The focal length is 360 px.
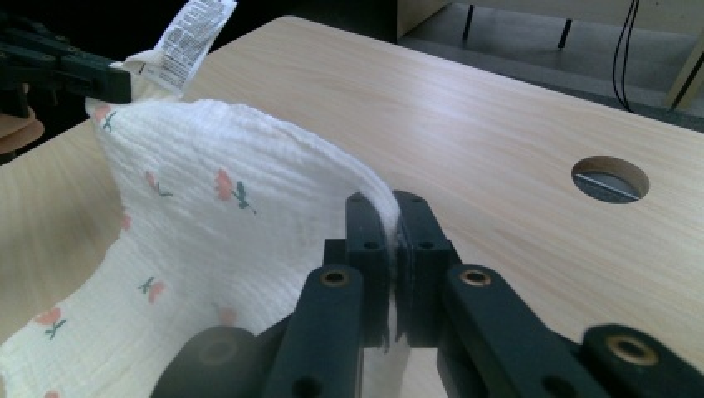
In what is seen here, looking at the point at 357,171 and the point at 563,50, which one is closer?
the point at 357,171

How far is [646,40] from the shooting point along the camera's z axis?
56.42 inches

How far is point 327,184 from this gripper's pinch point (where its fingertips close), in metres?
0.025

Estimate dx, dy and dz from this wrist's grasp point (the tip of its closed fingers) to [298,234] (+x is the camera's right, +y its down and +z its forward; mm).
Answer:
(-32, 7, 45)

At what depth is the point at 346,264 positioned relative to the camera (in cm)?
8.1

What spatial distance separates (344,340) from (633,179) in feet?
0.979

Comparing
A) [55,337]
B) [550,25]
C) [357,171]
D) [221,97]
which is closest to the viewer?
[357,171]

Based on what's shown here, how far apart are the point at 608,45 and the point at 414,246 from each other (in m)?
1.904

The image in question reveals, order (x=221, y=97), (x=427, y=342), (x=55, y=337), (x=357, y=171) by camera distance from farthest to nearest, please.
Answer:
1. (x=221, y=97)
2. (x=55, y=337)
3. (x=357, y=171)
4. (x=427, y=342)

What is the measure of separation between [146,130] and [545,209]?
10.63 inches

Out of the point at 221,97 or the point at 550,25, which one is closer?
the point at 221,97

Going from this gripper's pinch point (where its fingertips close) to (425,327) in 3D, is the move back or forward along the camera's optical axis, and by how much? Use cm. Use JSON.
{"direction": "back", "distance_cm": 3.4}

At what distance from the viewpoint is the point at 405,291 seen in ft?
0.266

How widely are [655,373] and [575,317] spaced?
0.618 ft

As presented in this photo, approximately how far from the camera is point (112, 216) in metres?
0.348

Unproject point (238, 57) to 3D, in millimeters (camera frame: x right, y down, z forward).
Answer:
(-167, -213, 534)

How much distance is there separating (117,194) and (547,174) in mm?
405

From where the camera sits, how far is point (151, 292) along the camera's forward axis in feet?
0.878

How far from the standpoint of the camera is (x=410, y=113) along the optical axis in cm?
36.5

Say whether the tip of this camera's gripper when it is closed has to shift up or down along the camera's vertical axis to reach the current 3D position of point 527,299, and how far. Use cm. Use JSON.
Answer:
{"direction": "down", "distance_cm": 5.3}

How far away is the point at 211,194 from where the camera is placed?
0.185 meters

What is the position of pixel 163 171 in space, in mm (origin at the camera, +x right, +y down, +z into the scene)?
(-107, -16, 206)

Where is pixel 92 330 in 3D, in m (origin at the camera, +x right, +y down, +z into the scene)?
(-0.191, 0.097, 0.265)

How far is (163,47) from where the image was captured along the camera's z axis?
9.22 inches

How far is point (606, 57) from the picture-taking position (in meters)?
1.453

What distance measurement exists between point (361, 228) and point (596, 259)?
0.212 m

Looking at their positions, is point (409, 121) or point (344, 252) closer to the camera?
point (344, 252)
